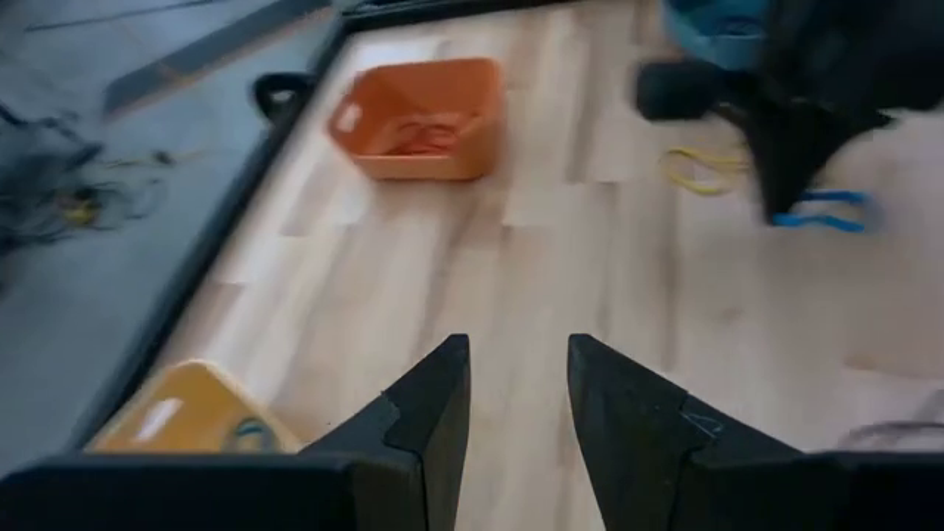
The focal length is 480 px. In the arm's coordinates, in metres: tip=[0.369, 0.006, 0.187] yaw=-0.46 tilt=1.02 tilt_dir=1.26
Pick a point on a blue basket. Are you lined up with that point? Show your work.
Blue basket: at (732, 50)
Going straight down, the gripper lands at: (584, 515)
Gap right in the image ≈ 0.159 m
Gap up in the image ≈ 0.301 m
Image right, in the arm's axes = (cos(yaw), sin(yaw)) = (cos(-0.46), sin(-0.46)) = (0.896, -0.444)
Image up, in the arm's axes = (-sin(yaw), cos(yaw)) = (0.444, 0.896)
Move = gap right * image right + gap up * image up = 0.159 * (0.896, -0.444) + 0.301 * (0.444, 0.896) = (0.276, 0.199) m
New position = tip + move = (0.369, 0.006) + (0.276, 0.199) = (0.645, 0.205) m
Length of the move = sqrt(0.276^2 + 0.199^2) = 0.340 m
Lined up (within 0.02 m)? 0.340 >= 0.02, so no
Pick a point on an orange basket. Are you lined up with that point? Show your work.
Orange basket: at (418, 118)
Going straight down, the gripper lands at: (584, 515)
Gap right in the image ≈ -0.113 m
Gap up in the image ≈ 0.364 m
Image right, in the arm's axes = (cos(yaw), sin(yaw)) = (cos(-0.46), sin(-0.46)) = (0.896, -0.444)
Image up, in the arm's axes = (-sin(yaw), cos(yaw)) = (0.444, 0.896)
Move = gap right * image right + gap up * image up = -0.113 * (0.896, -0.444) + 0.364 * (0.444, 0.896) = (0.060, 0.376) m
New position = tip + move = (0.369, 0.006) + (0.060, 0.376) = (0.429, 0.382) m
Length of the move = sqrt(0.060^2 + 0.376^2) = 0.381 m
Lined up (within 0.02 m)? 0.381 >= 0.02, so no
